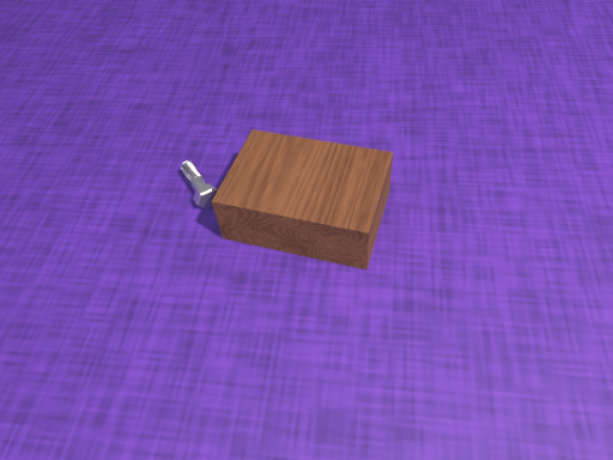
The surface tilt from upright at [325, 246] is 0 deg.
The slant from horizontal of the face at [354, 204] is 0 deg.
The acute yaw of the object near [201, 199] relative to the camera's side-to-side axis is 59 deg.
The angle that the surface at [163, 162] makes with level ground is 0 deg.
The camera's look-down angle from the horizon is 51 deg.
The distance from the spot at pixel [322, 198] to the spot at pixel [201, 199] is 0.11 meters.
